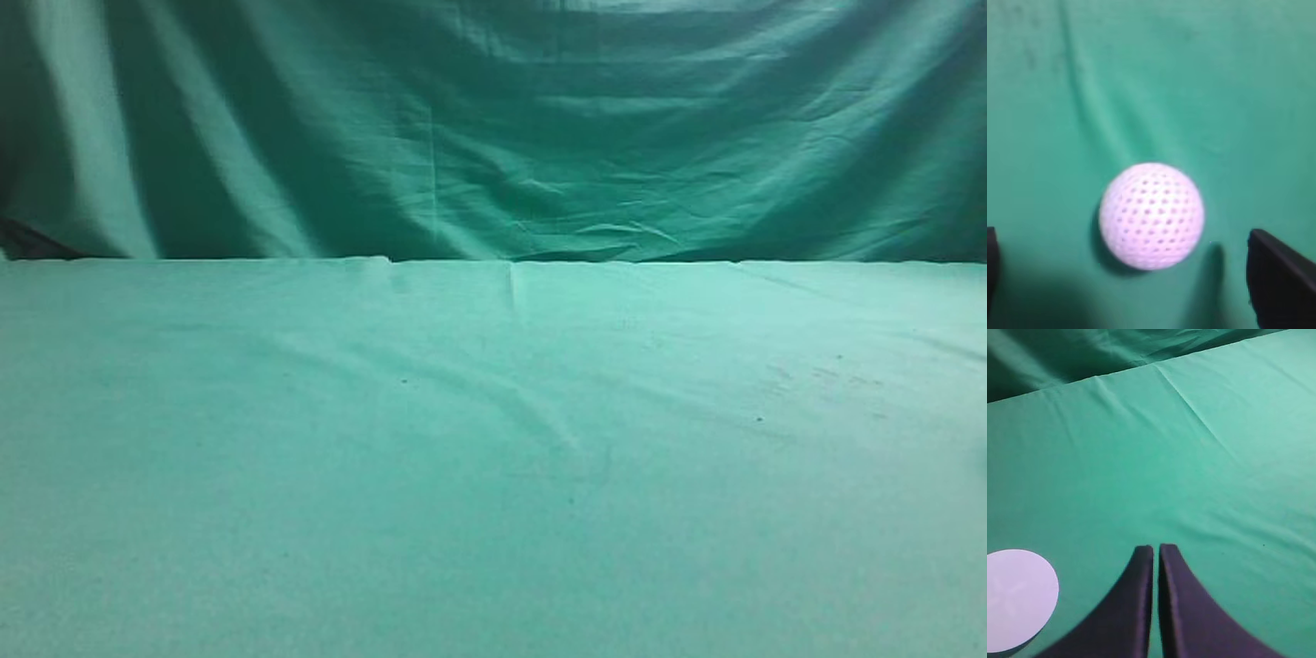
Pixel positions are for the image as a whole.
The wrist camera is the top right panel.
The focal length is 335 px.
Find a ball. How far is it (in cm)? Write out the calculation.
Position in the image: (1151, 217)
Edge pixels: (1152, 162), (1152, 269)
Apparent size = 269 − 162 = 107 px
Actual size ≈ 3.9 cm
Distance from the camera = focal length × actual size / apparent size = 335 × 3.9 / 107 = 12.2 cm
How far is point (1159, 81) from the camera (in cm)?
14.2
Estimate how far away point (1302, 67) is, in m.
0.141
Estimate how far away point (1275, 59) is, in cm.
14.0
